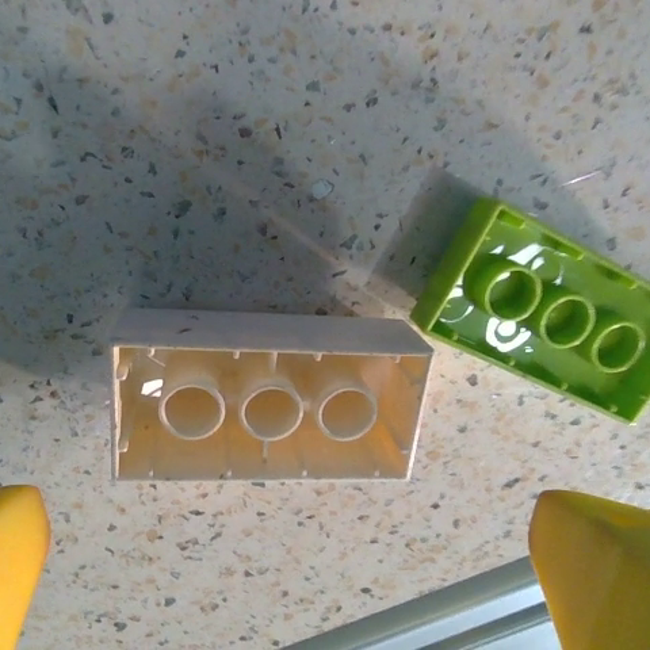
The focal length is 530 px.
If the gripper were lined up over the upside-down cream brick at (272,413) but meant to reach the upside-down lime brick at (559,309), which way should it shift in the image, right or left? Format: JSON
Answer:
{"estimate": "right"}
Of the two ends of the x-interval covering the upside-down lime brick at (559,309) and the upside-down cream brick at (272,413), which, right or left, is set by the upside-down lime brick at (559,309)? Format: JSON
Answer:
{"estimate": "right"}
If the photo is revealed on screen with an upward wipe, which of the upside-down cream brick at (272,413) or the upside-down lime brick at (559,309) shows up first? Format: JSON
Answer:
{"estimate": "the upside-down cream brick"}
